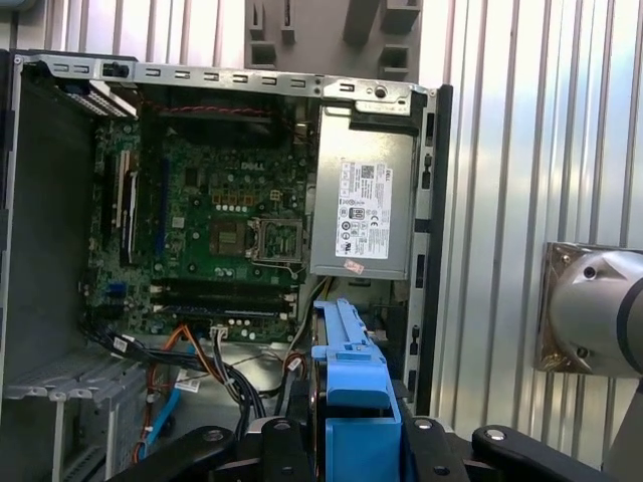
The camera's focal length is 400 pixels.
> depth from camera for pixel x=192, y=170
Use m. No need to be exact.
0.45 meters.
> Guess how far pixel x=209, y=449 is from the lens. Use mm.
99 millimeters.
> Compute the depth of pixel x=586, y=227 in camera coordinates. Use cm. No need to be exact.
49 centimeters.
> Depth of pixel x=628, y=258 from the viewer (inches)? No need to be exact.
17 inches.
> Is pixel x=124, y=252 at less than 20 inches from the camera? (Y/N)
Y.
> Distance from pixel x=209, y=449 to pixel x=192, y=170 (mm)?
400 millimeters.
